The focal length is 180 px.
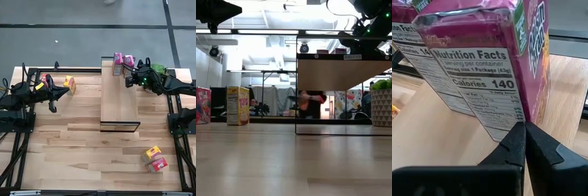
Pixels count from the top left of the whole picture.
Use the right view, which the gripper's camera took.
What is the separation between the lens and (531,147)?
0.266 feet

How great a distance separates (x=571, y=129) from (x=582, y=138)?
0.16 meters

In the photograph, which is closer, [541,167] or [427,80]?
[541,167]

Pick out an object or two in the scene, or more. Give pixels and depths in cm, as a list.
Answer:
- pink cereal [489,65]: 7.8 cm

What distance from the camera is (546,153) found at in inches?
2.53

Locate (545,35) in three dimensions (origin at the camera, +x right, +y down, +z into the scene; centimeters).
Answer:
(3.8, -4.3, 11.8)

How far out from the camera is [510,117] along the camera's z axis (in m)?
0.11

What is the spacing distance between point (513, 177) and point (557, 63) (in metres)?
0.19

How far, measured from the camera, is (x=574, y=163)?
0.06m

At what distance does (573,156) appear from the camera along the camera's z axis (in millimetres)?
60

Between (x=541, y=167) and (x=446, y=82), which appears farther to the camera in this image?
(x=446, y=82)

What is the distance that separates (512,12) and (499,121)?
0.251 ft

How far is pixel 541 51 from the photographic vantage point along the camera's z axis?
0.11 metres

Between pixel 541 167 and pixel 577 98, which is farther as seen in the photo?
pixel 577 98

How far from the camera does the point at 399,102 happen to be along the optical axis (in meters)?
0.46

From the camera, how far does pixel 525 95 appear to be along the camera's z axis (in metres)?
0.09

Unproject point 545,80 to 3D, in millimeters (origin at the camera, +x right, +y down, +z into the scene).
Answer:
(45, -14, 139)

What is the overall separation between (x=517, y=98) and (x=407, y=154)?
0.14m
